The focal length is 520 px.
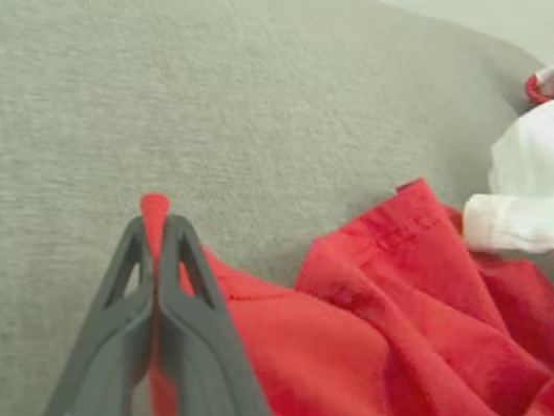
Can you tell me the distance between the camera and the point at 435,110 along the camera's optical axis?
1.082 feet

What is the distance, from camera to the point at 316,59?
28.6 centimetres

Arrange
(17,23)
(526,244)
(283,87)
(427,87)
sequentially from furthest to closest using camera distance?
(427,87)
(283,87)
(526,244)
(17,23)

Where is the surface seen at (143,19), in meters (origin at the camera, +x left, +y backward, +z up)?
(0.058, -0.216, 0.084)

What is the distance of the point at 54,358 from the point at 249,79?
0.156 meters

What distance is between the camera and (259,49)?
10.11 inches

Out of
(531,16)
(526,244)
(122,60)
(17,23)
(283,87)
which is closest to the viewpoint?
(17,23)

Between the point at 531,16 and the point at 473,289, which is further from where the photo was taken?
the point at 531,16

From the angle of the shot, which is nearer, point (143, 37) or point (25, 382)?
point (25, 382)

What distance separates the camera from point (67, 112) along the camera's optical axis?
159mm

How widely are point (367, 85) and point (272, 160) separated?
0.116m

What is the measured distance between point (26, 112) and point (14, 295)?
6.2 centimetres

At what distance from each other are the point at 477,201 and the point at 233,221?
0.108 metres

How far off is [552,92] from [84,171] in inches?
14.64

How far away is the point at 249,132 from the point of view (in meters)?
0.210

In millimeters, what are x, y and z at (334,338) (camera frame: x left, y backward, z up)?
(-14, -141, -33)

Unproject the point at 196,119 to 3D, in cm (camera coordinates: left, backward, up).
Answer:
(3.1, -19.6, 3.4)

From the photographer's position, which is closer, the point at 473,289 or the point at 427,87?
the point at 473,289

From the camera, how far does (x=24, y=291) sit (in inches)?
4.76

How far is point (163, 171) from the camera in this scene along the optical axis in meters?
0.170

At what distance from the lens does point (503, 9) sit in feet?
2.508

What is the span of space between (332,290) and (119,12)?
0.145 metres

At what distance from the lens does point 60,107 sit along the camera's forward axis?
0.159 m
